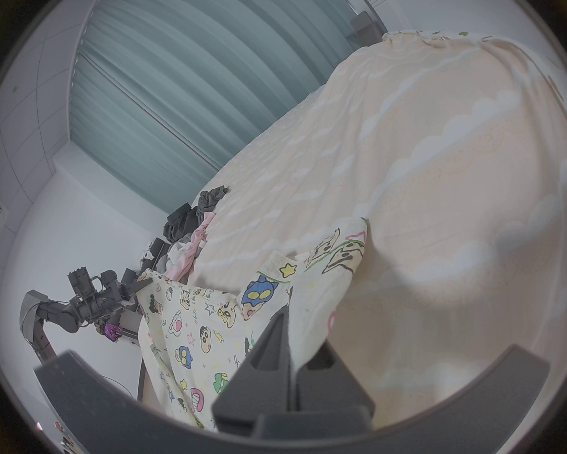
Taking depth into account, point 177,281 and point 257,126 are 50in apart.
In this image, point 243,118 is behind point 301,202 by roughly 35in.
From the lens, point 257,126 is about 47in away.
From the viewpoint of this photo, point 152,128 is 47in away.
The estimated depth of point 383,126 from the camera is 5in.
